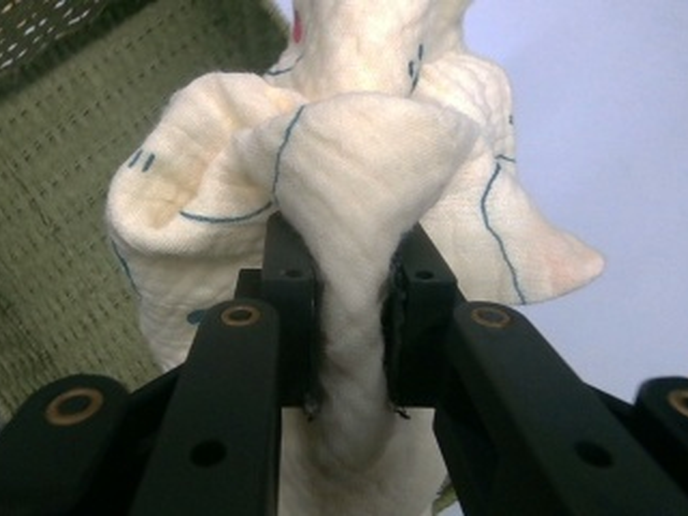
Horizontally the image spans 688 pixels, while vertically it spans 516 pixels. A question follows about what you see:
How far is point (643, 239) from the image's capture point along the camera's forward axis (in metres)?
0.37

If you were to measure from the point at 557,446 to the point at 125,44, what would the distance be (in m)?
0.38

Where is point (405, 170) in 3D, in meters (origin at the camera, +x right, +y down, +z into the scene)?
(0.012, -0.017, 0.093)

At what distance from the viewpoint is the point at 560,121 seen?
367mm

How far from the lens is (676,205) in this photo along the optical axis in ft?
1.23

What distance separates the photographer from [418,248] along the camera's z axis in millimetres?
96

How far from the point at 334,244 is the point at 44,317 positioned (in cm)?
32.1

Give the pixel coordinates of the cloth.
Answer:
(357,194)

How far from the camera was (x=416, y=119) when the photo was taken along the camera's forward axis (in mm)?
93

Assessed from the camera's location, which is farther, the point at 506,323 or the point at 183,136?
the point at 183,136

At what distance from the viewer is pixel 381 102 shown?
0.09m

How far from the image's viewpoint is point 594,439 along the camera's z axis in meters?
0.06

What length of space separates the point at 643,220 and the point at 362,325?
362mm

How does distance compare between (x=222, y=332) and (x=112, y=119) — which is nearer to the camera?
(x=222, y=332)

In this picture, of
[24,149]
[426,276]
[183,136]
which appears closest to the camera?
[426,276]

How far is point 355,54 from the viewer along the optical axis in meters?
0.11

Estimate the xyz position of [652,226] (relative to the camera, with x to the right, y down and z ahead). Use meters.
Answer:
(0.235, -0.024, 0.373)

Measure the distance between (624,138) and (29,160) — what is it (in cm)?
44.8
